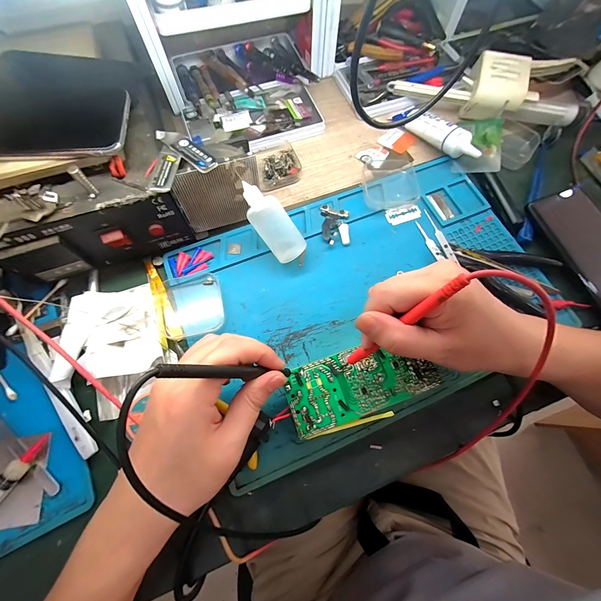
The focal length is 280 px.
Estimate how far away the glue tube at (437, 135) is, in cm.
35.7
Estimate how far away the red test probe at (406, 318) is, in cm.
20.0
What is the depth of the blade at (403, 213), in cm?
33.1
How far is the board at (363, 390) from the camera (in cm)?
25.6
